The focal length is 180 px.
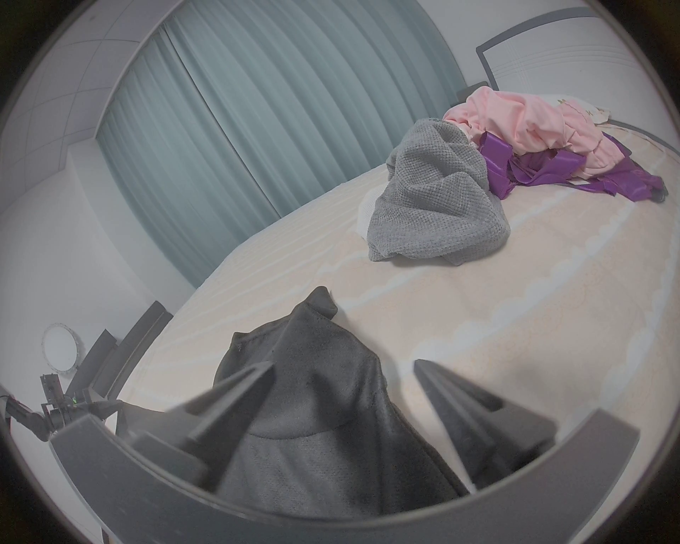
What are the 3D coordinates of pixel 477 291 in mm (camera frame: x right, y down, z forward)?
(99, 14, 113)

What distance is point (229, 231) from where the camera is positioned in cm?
151.0

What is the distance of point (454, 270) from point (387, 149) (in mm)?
1293

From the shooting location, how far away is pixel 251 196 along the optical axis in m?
1.316

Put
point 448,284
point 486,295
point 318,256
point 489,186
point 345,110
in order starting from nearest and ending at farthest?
point 486,295, point 448,284, point 489,186, point 318,256, point 345,110

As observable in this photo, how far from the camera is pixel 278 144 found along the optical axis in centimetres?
109.9

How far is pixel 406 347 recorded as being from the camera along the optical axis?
0.366ft

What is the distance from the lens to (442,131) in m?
0.146

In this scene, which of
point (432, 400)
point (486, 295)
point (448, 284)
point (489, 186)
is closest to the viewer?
point (432, 400)

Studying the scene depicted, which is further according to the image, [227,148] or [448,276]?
[227,148]

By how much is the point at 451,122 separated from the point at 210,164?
1.688 m

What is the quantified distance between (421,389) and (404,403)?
0.042 ft

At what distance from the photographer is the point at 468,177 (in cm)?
13.2

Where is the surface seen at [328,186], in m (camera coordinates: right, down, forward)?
(-0.081, -0.621, 1.253)

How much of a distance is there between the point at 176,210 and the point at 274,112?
1.363 m

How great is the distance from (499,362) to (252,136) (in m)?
1.594

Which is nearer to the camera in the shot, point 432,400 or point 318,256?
point 432,400

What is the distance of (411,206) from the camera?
0.167m

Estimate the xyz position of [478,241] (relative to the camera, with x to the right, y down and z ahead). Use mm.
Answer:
(104, -23, 117)

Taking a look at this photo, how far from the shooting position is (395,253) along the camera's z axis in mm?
159

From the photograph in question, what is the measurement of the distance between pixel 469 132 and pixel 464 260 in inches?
7.41

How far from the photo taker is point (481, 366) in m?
0.078

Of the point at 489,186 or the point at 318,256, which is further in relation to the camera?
the point at 318,256
